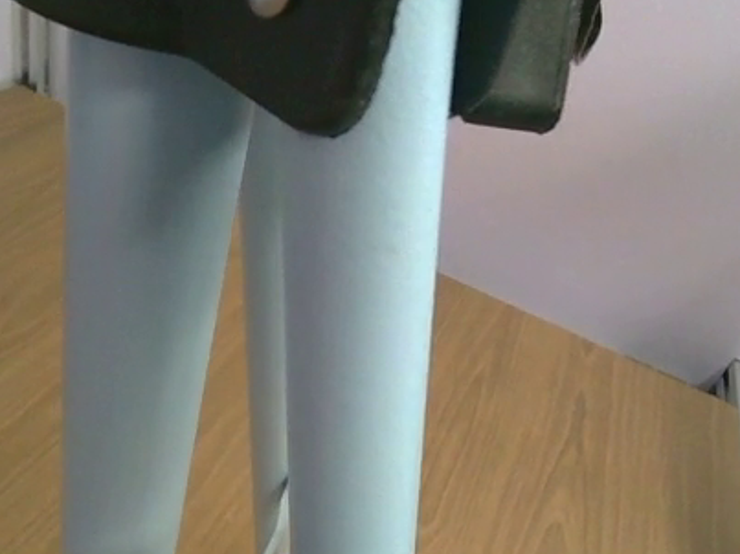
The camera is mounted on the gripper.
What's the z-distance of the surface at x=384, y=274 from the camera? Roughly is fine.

Close to 2 in.

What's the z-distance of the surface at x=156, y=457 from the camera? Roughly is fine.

Close to 3 in.

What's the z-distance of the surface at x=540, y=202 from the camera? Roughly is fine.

Close to 24 in.

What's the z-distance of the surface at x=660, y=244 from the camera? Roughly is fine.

Close to 24 in.

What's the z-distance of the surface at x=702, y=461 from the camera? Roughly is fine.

Close to 20 in.

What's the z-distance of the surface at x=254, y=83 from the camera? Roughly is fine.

Close to 2 in.

